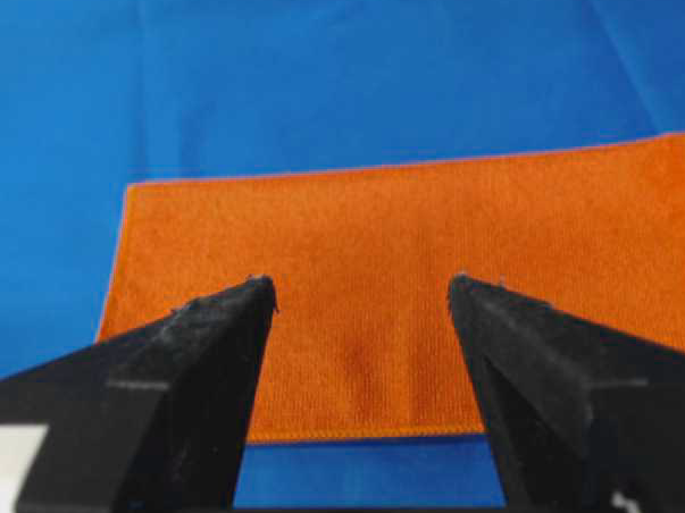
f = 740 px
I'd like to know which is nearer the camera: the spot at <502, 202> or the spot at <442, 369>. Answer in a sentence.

The spot at <442, 369> is nearer the lens.

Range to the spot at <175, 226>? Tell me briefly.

0.376 m.

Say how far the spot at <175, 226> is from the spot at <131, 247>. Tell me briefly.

0.024 m or so.

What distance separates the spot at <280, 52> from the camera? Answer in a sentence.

The depth is 0.447 m.

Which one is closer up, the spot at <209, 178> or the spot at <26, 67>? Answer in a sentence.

The spot at <209, 178> is nearer the lens.

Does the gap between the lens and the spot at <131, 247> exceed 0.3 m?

Yes

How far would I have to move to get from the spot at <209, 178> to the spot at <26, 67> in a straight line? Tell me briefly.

About 0.168 m apart.

